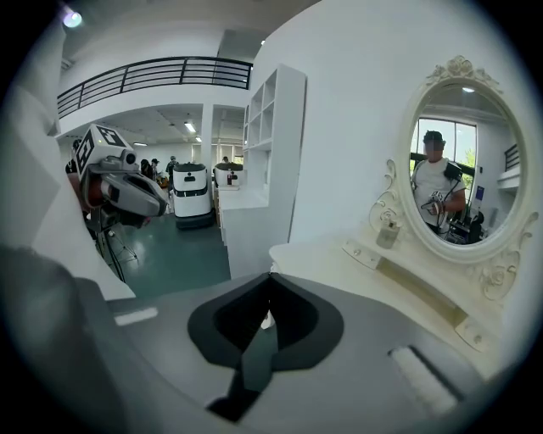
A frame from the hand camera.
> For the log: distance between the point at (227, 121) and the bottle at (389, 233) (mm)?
The distance is about 4236 mm.
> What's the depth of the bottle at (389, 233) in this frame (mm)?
I'd say 367 mm.
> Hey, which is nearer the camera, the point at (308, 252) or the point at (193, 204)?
The point at (308, 252) is the nearer one.
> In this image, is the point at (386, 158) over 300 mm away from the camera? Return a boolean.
True
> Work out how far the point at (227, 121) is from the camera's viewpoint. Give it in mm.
The camera is 3082 mm from the point at (227, 121).
